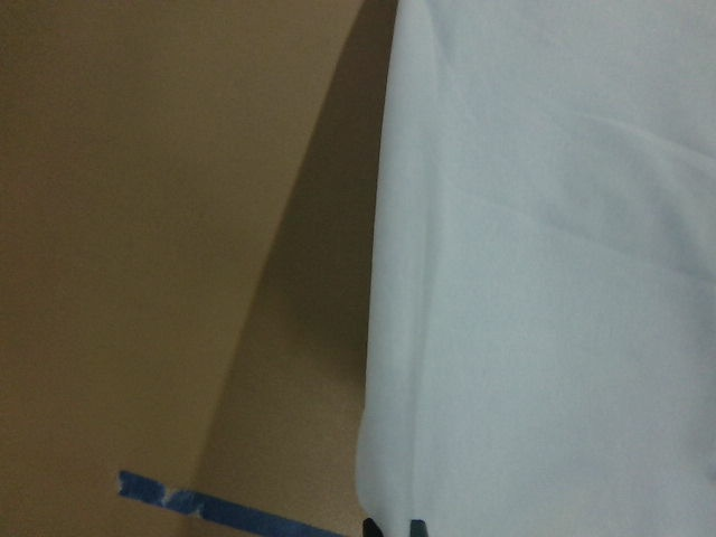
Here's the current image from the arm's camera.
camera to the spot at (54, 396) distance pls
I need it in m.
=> 0.21 m.
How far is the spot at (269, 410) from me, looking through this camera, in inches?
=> 9 in.
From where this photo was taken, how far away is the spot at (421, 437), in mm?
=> 213 mm.
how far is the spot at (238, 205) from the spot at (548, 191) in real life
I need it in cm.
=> 14 cm.
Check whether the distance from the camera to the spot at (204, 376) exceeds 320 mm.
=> No.
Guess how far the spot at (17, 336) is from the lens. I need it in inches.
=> 8 in.
